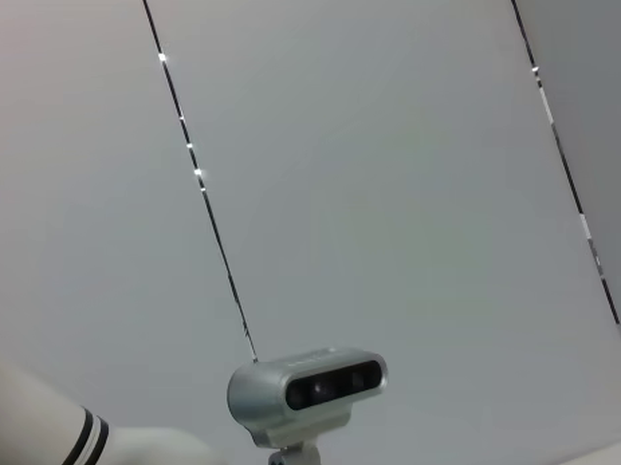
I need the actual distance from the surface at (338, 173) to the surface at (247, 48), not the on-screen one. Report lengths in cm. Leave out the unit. 17
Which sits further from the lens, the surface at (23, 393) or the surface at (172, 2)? surface at (172, 2)
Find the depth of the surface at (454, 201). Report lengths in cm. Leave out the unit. 90
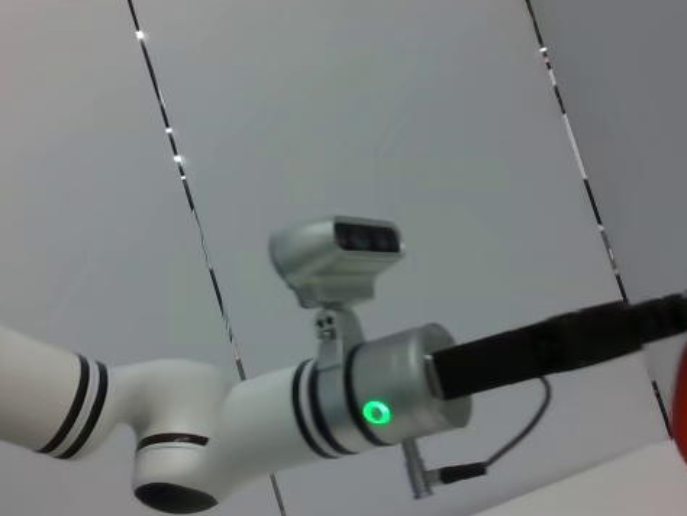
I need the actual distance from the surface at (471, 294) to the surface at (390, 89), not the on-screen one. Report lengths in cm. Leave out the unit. 23
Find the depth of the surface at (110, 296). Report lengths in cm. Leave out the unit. 81
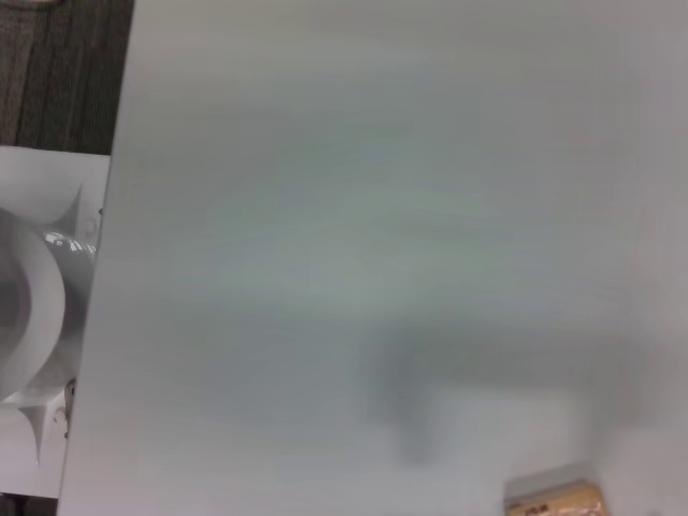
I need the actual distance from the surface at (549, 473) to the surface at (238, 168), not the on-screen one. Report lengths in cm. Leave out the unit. 16
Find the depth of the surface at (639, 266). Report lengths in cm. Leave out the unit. 24
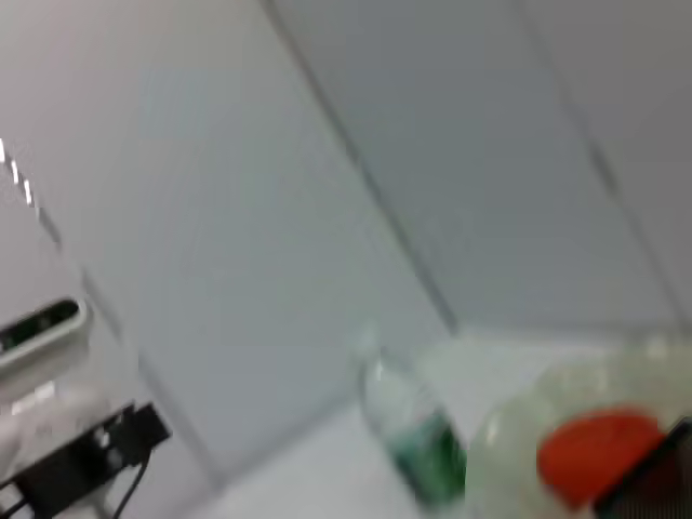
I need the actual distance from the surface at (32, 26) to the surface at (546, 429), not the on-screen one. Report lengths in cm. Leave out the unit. 76
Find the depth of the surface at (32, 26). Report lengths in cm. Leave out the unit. 82
